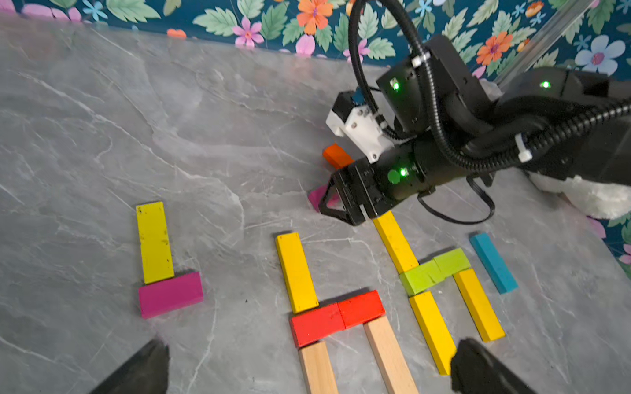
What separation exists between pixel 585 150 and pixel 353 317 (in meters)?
0.270

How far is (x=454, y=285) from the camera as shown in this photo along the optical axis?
1.454ft

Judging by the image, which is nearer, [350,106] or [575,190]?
[350,106]

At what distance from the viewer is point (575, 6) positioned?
2.102 feet

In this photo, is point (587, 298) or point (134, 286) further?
point (587, 298)

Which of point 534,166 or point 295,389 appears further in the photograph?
point 295,389

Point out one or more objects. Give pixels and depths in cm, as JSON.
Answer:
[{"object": "blue bar", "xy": [493, 263], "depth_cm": 46.8}]

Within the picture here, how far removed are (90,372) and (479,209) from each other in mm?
582

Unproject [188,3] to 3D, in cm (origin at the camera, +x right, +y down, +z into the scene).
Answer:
(-22.0, -31.5, 50.4)

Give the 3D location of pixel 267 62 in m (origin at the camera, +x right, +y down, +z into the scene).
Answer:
(-0.092, -0.244, 0.562)

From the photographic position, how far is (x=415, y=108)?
0.869ft

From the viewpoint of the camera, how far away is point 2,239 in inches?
12.09

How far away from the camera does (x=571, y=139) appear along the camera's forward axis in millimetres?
199

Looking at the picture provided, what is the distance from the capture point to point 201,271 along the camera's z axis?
0.349 meters

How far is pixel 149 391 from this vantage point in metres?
0.076

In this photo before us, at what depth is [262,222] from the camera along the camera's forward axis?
0.400 metres

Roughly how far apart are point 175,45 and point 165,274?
15.18 inches

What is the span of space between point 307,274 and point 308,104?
301 millimetres
